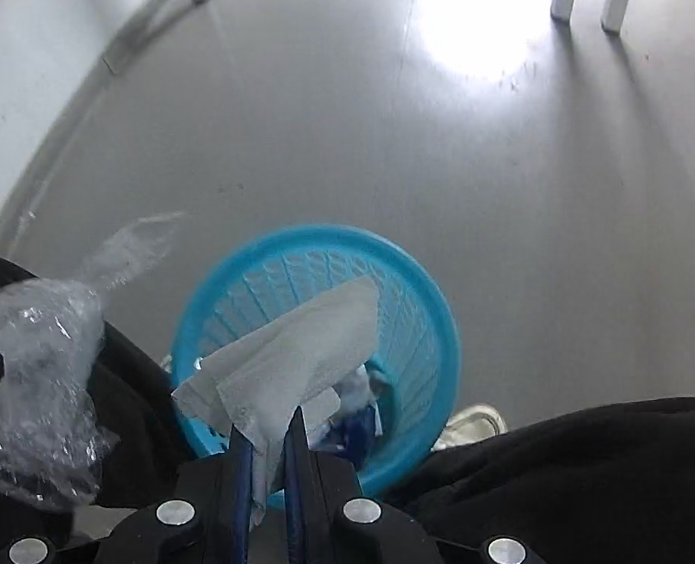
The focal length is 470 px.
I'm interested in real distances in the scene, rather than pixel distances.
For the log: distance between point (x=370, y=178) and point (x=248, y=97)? It's about 340 mm.
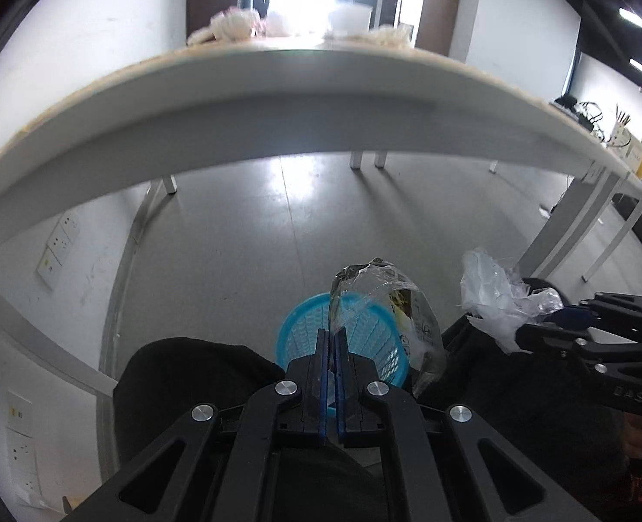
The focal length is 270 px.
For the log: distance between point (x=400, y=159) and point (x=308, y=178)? It's about 638 mm.
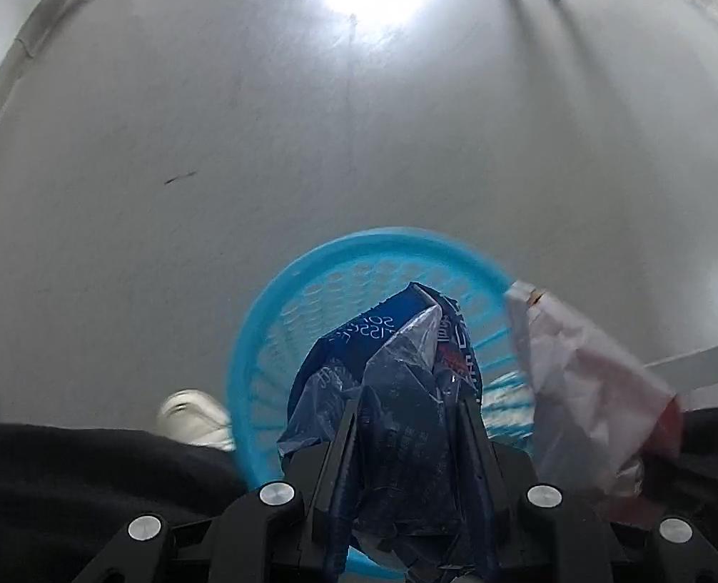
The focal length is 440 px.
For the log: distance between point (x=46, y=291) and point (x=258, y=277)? It's about 331 mm.
